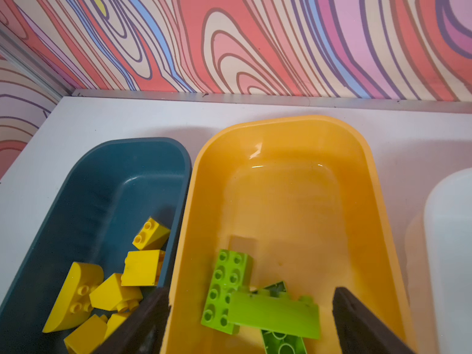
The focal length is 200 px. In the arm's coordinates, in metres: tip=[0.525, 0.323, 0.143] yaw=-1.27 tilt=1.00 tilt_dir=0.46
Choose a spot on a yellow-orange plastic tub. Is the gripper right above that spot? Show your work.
Yellow-orange plastic tub: at (283, 122)
Going straight down, the gripper lands at: (268, 301)
Gap right in the picture ≈ 0.027 m
Gap up in the picture ≈ 0.149 m
Picture right, in the arm's axes = (cos(yaw), sin(yaw)) = (cos(-1.27), sin(-1.27)) = (0.296, -0.955)
Picture up, in the arm's axes = (-sin(yaw), cos(yaw)) = (0.955, 0.296)
Move = gap right × picture right + gap up × picture up = 0.027 × (0.296, -0.955) + 0.149 × (0.955, 0.296) = (0.150, 0.018) m
Goal = tip + move = (0.525, 0.323) + (0.150, 0.018) = (0.675, 0.341) m
Distance to move = √(0.150² + 0.018²) = 0.151 m
Lined up (within 0.02 m)? 0.151 ≥ 0.02, so no
